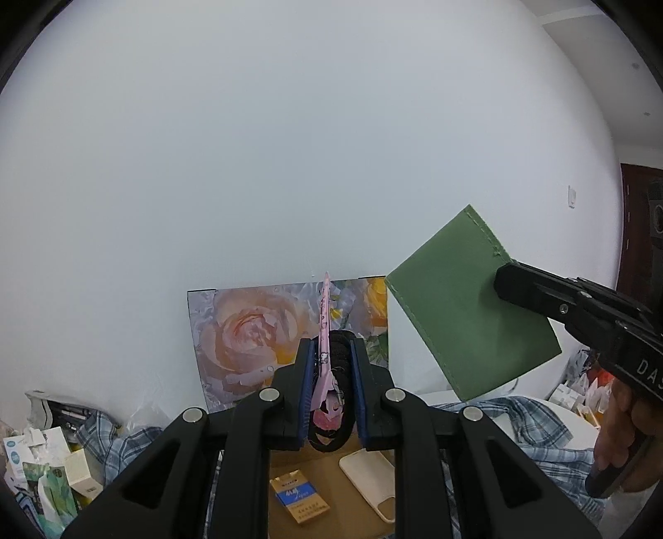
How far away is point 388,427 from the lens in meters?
0.07

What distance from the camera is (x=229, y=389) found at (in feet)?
1.08

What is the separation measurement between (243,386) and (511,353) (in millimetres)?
340

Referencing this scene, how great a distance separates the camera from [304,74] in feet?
1.02

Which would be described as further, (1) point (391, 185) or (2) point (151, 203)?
(1) point (391, 185)

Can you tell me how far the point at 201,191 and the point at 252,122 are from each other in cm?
12.6

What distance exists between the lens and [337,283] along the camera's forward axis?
374 millimetres

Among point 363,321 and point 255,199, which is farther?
point 363,321

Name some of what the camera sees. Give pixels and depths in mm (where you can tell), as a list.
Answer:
- blue-and-yellow pack [298,498]: 254 mm
- pink hair clip [324,315]
- cardboard box [327,473]: 316 mm
- flat green fabric pouch [464,311]: 123 mm
- cream phone case [371,483]: 294 mm
- plaid shirt [534,427]

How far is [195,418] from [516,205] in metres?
0.73

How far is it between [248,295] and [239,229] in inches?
3.68

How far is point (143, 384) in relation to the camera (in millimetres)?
324

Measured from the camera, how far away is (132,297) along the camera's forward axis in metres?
0.30

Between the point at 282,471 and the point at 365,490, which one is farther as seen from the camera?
the point at 282,471

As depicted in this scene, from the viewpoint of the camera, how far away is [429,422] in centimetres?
6.1

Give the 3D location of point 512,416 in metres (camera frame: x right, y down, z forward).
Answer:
(0.383, 0.288, 0.379)

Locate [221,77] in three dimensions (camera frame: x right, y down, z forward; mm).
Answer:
(-170, -311, 272)

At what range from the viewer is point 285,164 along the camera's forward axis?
0.34 metres
